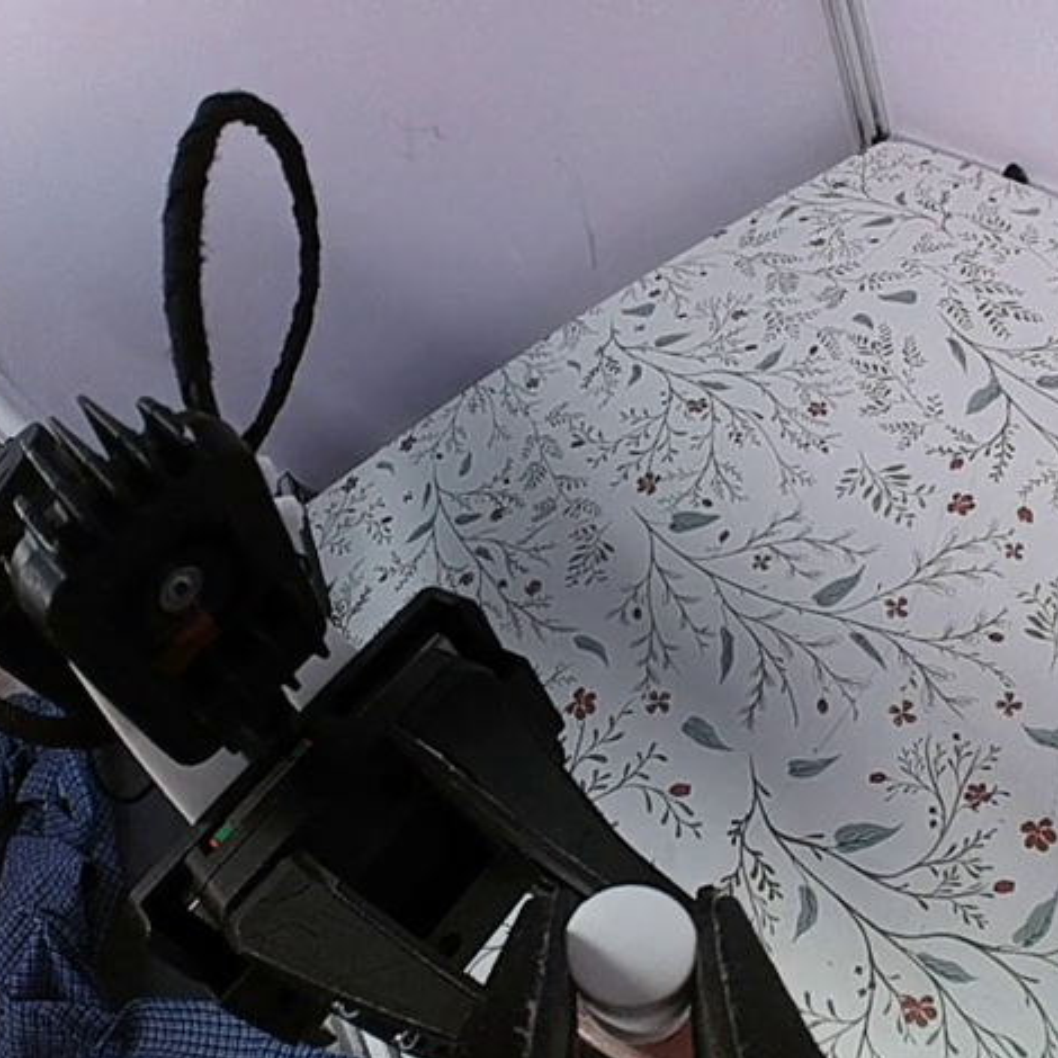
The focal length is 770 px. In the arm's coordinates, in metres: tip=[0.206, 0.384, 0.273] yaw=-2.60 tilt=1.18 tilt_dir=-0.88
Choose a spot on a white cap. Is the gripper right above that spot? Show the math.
White cap: at (631, 935)
Where the gripper would land: (846, 1023)
Gap right in the image ≈ 0.005 m (as if seen from straight overhead; perspective puts the point's pixel left of the landing spot)
Gap up in the image ≈ -0.004 m
Image right, in the arm's axes = (cos(yaw), sin(yaw)) = (cos(-2.60), sin(-2.60)) = (-0.857, -0.516)
Image up, in the arm's axes = (-sin(yaw), cos(yaw)) = (0.516, -0.857)
Move = gap right × image right + gap up × image up = 0.005 × (-0.857, -0.516) + (-0.004) × (0.516, -0.857) = (-0.006, 0.001) m
New position = tip + move = (0.206, 0.384) + (-0.006, 0.001) = (0.200, 0.385) m
Distance to move = √((-0.006)² + 0.001²) = 0.006 m
Lined up (within 0.02 m)? 0.006 < 0.02, so yes
